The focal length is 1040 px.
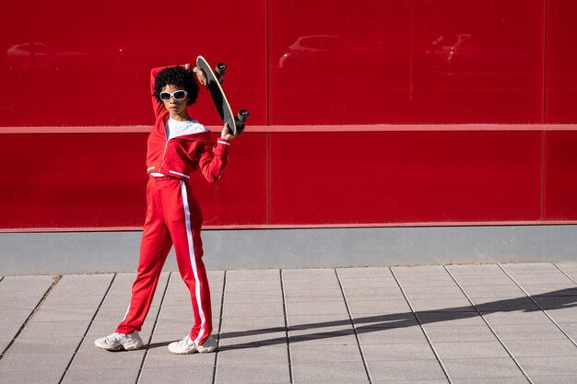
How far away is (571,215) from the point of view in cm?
859

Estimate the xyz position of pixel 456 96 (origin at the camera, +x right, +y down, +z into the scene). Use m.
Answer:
(1.36, -0.77, 8.41)

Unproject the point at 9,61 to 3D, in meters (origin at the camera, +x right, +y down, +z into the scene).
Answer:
(-2.18, -1.02, 8.13)

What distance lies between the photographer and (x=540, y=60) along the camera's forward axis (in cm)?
842

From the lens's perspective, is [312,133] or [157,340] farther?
[312,133]

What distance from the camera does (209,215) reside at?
8422 millimetres

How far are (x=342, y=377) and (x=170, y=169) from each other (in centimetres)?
158

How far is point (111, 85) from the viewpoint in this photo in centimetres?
822

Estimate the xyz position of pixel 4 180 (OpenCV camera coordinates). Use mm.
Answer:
(-2250, -88, 8242)

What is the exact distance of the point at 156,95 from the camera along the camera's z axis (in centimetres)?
625

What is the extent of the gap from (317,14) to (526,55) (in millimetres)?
1729

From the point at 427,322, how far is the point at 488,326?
400 mm

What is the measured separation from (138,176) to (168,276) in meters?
0.83

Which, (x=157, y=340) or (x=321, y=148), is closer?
(x=157, y=340)

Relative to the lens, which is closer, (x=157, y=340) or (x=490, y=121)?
(x=157, y=340)

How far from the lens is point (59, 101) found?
8188 millimetres

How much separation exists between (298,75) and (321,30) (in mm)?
395

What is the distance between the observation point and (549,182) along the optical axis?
8555 millimetres

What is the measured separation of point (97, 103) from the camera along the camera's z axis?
822cm

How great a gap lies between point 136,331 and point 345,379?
4.55 ft

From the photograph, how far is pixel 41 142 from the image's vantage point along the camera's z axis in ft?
26.9
